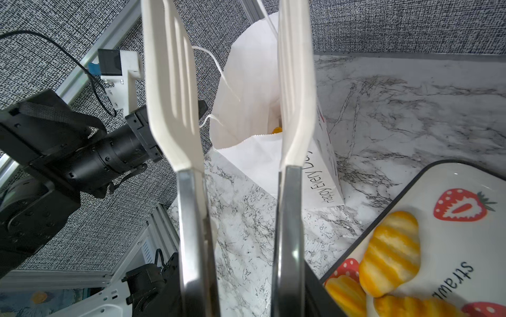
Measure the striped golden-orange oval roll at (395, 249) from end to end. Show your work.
True size ≈ 12.7 cm
Edges: (376, 296), (411, 214)
Size in the image = √((411 - 376)² + (296 - 214)²) = 89 px
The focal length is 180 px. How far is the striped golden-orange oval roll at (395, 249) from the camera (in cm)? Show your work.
Distance from the camera = focal length × true size / size in the image = 180 × 12.7 / 89 = 25.7 cm
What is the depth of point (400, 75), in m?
0.41
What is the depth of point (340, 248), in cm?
32.9
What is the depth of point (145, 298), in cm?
35.2
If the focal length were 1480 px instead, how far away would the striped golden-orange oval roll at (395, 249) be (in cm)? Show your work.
Distance from the camera = focal length × true size / size in the image = 1480 × 12.7 / 89 = 211.2 cm
